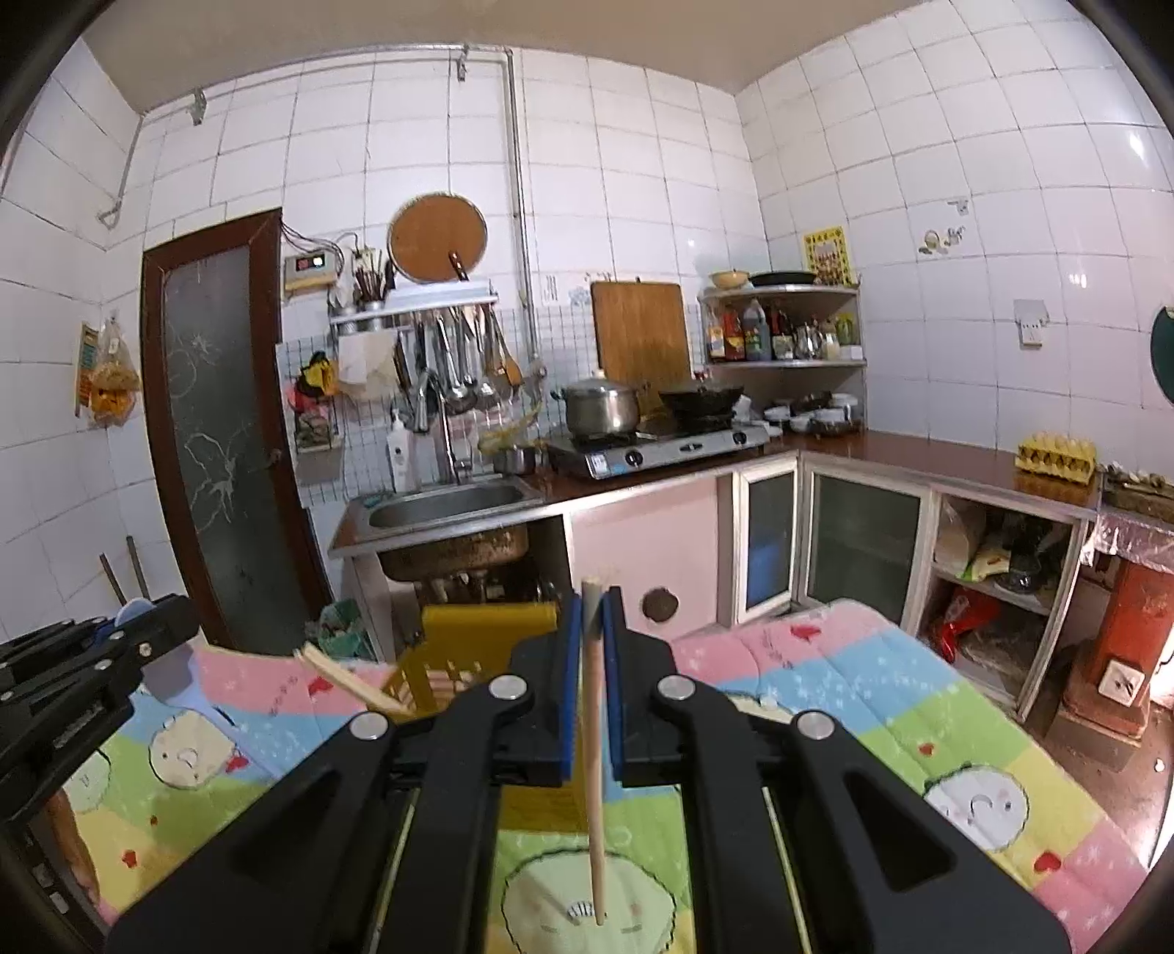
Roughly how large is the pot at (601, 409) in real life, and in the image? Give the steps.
Physical size ~ 24.0 cm
Edges: (566, 423), (636, 393)
Apparent size = sqrt((636 - 566)**2 + (423 - 393)**2) = 76 px
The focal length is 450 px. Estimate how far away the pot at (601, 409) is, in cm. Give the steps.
Depth = focal length * physical size / apparent size = 450 * 24.0 / 76 = 142.1 cm
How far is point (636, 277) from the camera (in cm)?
178.4
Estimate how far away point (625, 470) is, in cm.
130.6
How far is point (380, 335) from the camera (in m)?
1.310
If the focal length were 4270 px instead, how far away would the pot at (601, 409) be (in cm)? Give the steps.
Depth = focal length * physical size / apparent size = 4270 * 24.0 / 76 = 1348.4 cm
